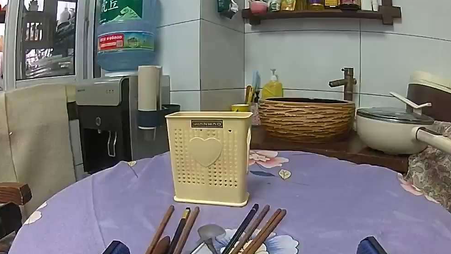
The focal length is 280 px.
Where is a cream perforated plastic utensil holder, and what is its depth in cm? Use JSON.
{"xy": [210, 144], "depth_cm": 45.5}
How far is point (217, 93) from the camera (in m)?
1.22
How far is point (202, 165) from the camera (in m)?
0.47
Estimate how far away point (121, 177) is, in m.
0.60
